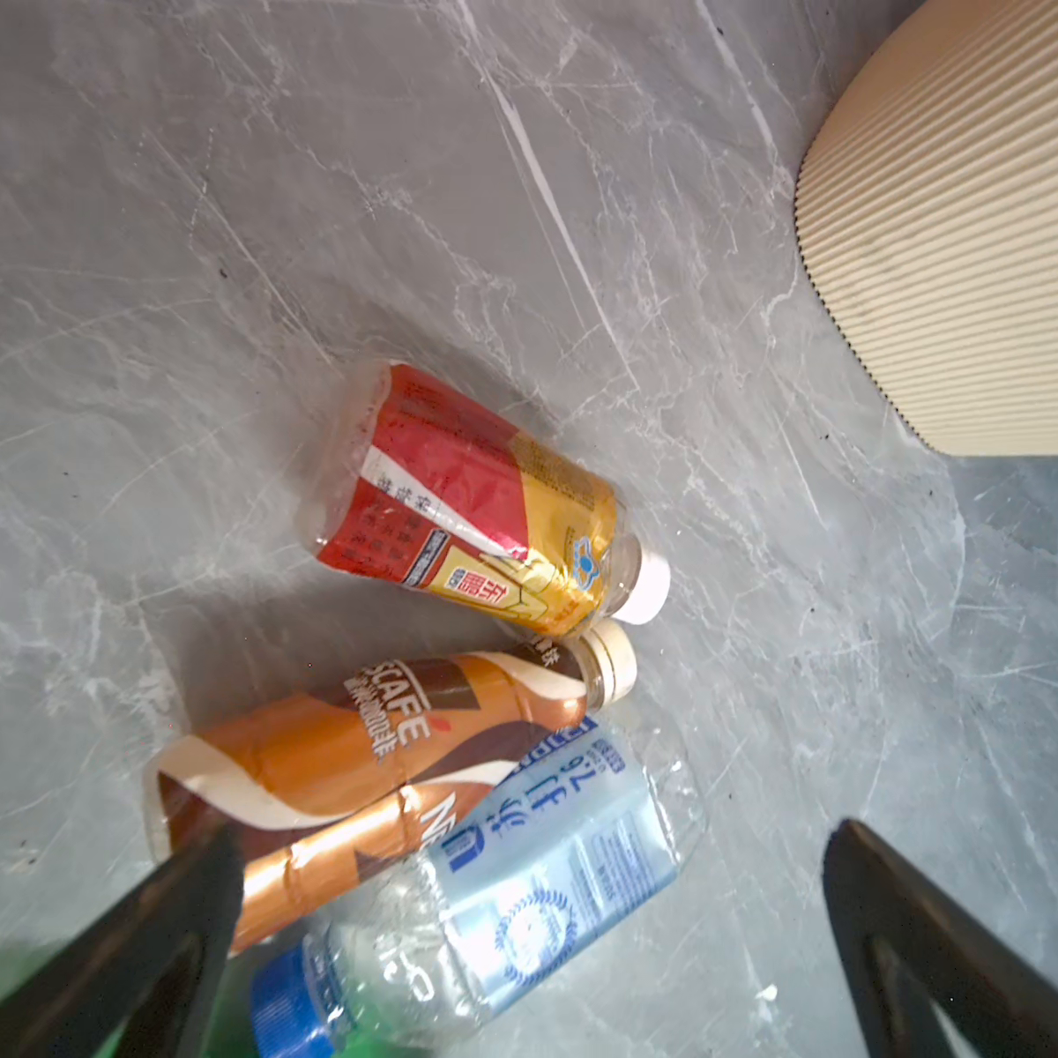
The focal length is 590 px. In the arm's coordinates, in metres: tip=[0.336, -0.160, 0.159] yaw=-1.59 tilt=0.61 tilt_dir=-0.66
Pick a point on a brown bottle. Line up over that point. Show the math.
Brown bottle: at (353, 769)
Going straight down, the gripper lands at: (407, 700)
Error right in the picture ~ -0.017 m
Error up in the picture ~ -0.015 m
Picture right, in the arm's axes = (cos(yaw), sin(yaw)) = (cos(-1.59), sin(-1.59)) = (-0.019, -1.000)
Picture up, in the arm's axes = (-sin(yaw), cos(yaw)) = (1.000, -0.019)
Move = error right * picture right + error up * picture up = -0.017 * (-0.019, -1.000) + (-0.015) * (1.000, -0.019) = (-0.015, 0.017) m
New position = tip + move = (0.336, -0.160) + (-0.015, 0.017) = (0.321, -0.143) m
Length of the move = sqrt((-0.015)**2 + 0.017**2) = 0.023 m
Lined up already (within 0.02 m)? 0.023 >= 0.02, so no
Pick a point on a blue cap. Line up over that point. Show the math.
Blue cap: at (287, 1023)
Going straight down, the gripper lands at: (407, 700)
Error right in the picture ~ -0.034 m
Error up in the picture ~ -0.091 m
Picture right, in the arm's axes = (cos(yaw), sin(yaw)) = (cos(-1.59), sin(-1.59)) = (-0.019, -1.000)
Picture up, in the arm's axes = (-sin(yaw), cos(yaw)) = (1.000, -0.019)
Move = error right * picture right + error up * picture up = -0.034 * (-0.019, -1.000) + (-0.091) * (1.000, -0.019) = (-0.090, 0.036) m
New position = tip + move = (0.336, -0.160) + (-0.090, 0.036) = (0.246, -0.124) m
Length of the move = sqrt((-0.090)**2 + 0.036**2) = 0.097 m
Lined up already (within 0.02 m)? 0.097 >= 0.02, so no
